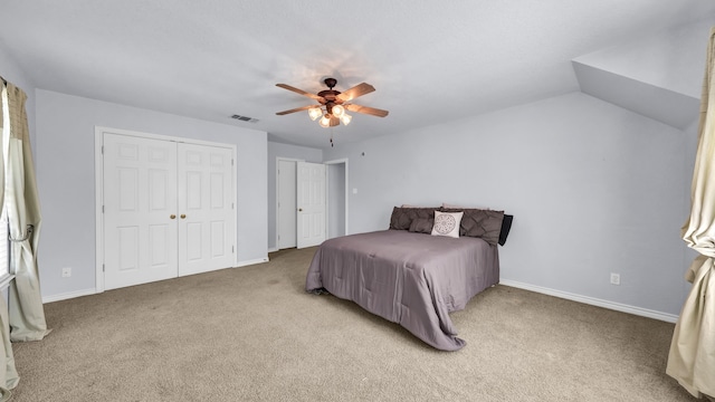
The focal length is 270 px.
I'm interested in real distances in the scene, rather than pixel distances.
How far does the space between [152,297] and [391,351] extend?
2829 mm

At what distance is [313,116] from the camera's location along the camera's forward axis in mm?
2533

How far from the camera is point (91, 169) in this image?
321 cm

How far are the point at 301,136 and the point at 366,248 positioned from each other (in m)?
3.09

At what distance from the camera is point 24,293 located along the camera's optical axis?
215 centimetres

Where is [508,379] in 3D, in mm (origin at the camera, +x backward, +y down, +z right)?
(-1707, 1141, 969)

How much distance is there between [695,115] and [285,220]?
573 centimetres

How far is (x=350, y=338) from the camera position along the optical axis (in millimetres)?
2191

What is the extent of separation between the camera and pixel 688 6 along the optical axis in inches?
63.6

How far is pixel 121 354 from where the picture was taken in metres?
1.98

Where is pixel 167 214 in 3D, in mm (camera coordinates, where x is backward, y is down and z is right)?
(-3760, 197, -2687)

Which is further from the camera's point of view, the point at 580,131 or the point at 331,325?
the point at 580,131

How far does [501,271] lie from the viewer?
3.53 meters

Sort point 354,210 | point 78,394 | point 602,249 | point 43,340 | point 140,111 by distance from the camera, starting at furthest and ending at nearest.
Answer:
1. point 354,210
2. point 140,111
3. point 602,249
4. point 43,340
5. point 78,394

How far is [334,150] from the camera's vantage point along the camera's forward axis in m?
6.07

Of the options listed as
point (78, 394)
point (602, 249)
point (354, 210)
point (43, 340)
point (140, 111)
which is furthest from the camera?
point (354, 210)

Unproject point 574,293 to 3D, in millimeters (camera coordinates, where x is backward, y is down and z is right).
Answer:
(-2982, 1031, 2431)

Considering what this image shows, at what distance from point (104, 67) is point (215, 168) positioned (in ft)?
6.19

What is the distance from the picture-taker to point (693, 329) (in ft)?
5.09

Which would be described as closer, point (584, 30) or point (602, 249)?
point (584, 30)

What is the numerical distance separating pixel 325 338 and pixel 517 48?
9.14ft

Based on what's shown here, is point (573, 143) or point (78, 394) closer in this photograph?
point (78, 394)

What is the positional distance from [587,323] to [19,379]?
14.1ft
